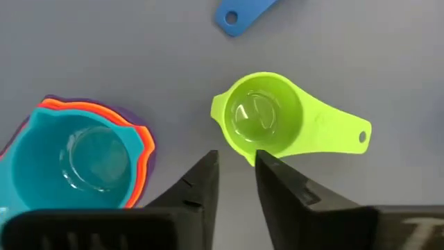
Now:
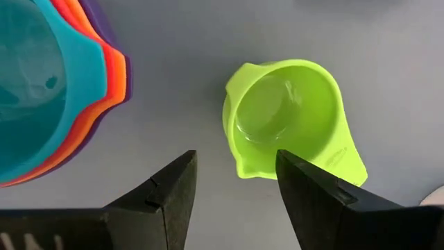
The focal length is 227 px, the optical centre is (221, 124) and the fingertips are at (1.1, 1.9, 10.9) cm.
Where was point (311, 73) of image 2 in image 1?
[263, 78]
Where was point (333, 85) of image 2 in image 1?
[282, 79]
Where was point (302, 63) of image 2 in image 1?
[248, 77]
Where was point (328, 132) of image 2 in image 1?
[300, 111]
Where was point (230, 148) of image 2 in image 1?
[236, 151]
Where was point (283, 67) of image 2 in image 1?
[238, 87]
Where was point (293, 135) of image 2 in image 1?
[282, 124]
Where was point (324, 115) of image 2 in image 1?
[292, 101]
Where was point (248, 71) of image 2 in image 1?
[218, 100]
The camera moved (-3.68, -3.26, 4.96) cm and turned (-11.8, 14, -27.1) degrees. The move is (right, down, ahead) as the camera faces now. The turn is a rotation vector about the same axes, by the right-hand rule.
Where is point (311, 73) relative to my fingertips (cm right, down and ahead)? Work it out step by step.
Same point in image 1: (263, 78)
Lens distortion: small
Without the rotation = (263, 78) rotated by (11.8, -14, 27.1) degrees = (238, 43)
Shift in x = 238 - 311 = -73 px
Pixels from centre = 238 - 221 = 17 px
Depth = (focal length * move right - pixels from centre * move ahead) / shift = (227 * (-3.68) - 17 * 4.96) / (-73) = (-835.36 - 84.32) / (-73) = -919.68 / (-73) = 12.6 cm
Right of the camera = (x - centre x) * depth / focal length = (311 - 221) * 12.6 / 227 = 5.0 cm
Down from the camera = (y - centre y) * depth / focal length = (73 - 124) * 12.6 / 227 = -2.8 cm
From the fingertips = (right, down, depth) - fingertips = (5.0, -2.8, 12.6) - (1.1, 1.9, 10.9) = (3.9, -4.7, 1.7) cm
Between the fingers? no
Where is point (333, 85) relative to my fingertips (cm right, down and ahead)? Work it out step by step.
Same point in image 1: (282, 79)
Lens distortion: small
Without the rotation = (282, 79) rotated by (11.8, -14, 27.1) degrees = (253, 53)
Shift in x = 253 - 333 = -80 px
Pixels from centre = 253 - 221 = 32 px
Depth = (focal length * move right - pixels from centre * move ahead) / shift = (227 * (-3.68) - 32 * 4.96) / (-80) = (-835.36 - 158.72) / (-80) = -994.08 / (-80) = 12.4 cm
Right of the camera = (x - centre x) * depth / focal length = (333 - 221) * 12.4 / 227 = 6.1 cm
Down from the camera = (y - centre y) * depth / focal length = (85 - 124) * 12.4 / 227 = -2.1 cm
From the fingertips = (right, down, depth) - fingertips = (6.1, -2.1, 12.4) - (1.1, 1.9, 10.9) = (5.0, -4.0, 1.5) cm
Between the fingers? no
